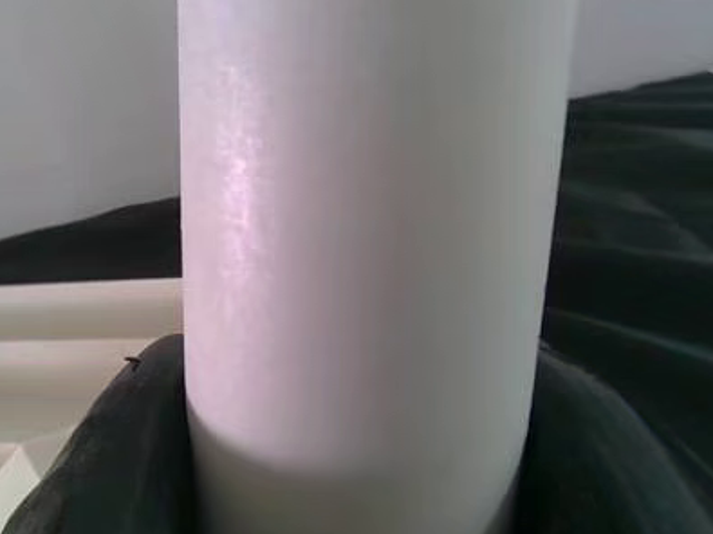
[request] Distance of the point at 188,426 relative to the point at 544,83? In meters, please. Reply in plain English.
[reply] Best guess: 0.047 meters.
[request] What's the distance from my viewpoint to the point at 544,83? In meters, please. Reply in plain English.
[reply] I'd estimate 0.065 meters.
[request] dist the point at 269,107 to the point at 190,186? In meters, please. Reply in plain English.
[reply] They're about 0.013 meters apart.
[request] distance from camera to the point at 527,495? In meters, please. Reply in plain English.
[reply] That's 0.070 meters.
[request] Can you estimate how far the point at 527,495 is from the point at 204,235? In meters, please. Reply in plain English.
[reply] roughly 0.039 meters
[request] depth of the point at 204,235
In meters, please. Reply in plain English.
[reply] It's about 0.067 meters away.
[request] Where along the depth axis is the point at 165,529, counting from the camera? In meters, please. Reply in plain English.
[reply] Its depth is about 0.060 meters.
